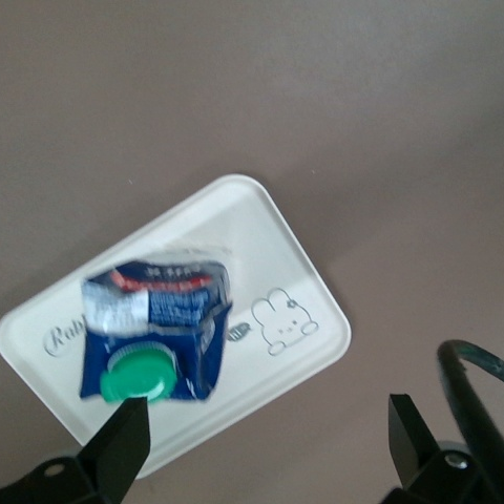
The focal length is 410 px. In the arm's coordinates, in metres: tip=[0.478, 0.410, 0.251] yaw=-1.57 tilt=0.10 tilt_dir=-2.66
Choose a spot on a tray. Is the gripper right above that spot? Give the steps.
Tray: pixel (273, 354)
Spot straight below the gripper: (270, 262)
Offset right in the image ≈ 0.001 m
Offset up in the image ≈ -0.099 m
Image right, in the arm's axes = (cos(yaw), sin(yaw)) = (cos(-1.57), sin(-1.57)) = (0.001, -1.000)
Image up, in the arm's axes = (-sin(yaw), cos(yaw)) = (1.000, 0.001)
Move = offset right · image right + offset up · image up = 0.001 · (0.001, -1.000) + (-0.099) · (1.000, 0.001) = (-0.099, -0.001) m
Goal = tip + move = (0.478, 0.410) + (-0.099, -0.001) = (0.379, 0.409) m
Length of the move = √((-0.099)² + (-0.001)²) = 0.099 m
Lined up (within 0.02 m)? 0.099 ≥ 0.02, so no
